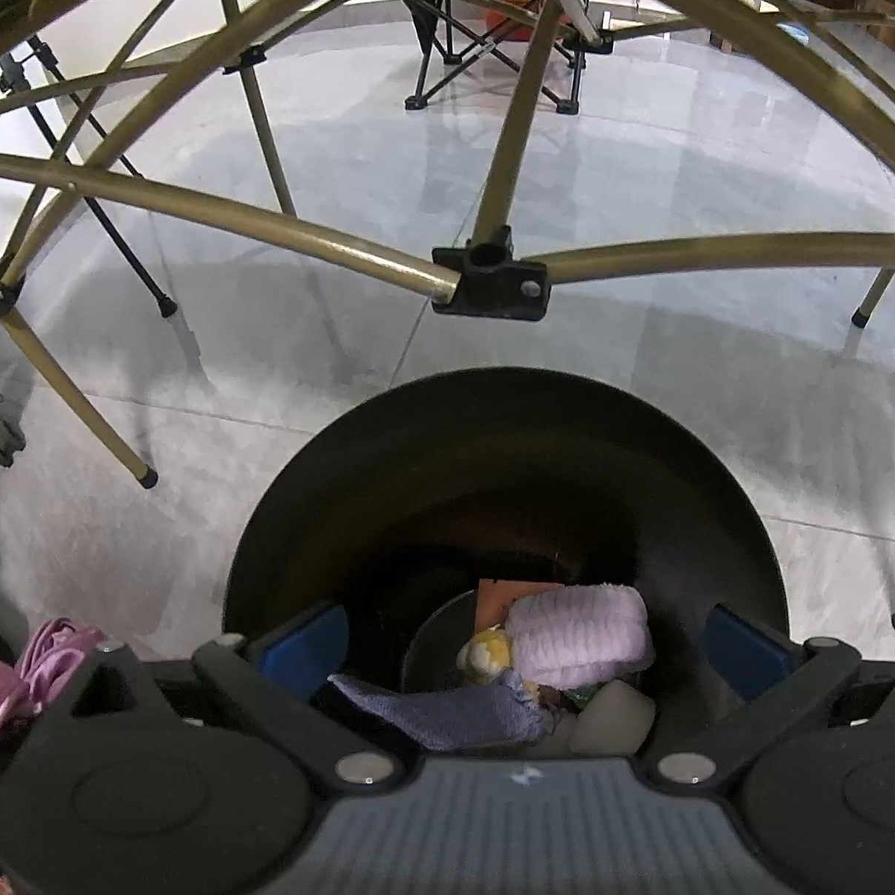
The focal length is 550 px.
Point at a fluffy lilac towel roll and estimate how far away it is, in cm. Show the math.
Location: (573, 636)
Edges: (511, 648), (646, 622)
Size in pixels = √((646 - 511)² + (648 - 622)²) = 137 px
Actual size ≈ 8.9 cm
Depth = focal length × actual size / size in pixels = 550 × 8.9 / 137 = 35.7 cm
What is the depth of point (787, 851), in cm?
4.0
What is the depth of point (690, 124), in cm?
90.2
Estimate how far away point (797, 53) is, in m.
0.098
